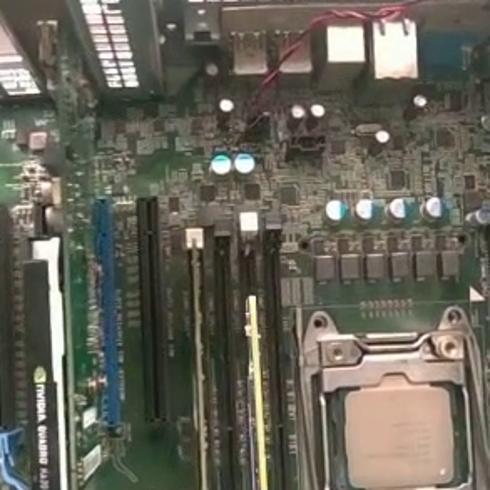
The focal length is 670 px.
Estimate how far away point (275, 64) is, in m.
0.262
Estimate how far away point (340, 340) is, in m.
0.267
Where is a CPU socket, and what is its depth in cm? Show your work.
Pixel: (398, 465)
Edge pixels: (300, 440), (485, 429)
Size in the image = √((485 − 300)² + (440 − 429)²) = 185 px
Actual size ≈ 7.6 cm
Distance = focal length × actual size / size in the image = 670 × 7.6 / 185 = 27.5 cm
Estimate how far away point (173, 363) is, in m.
0.269
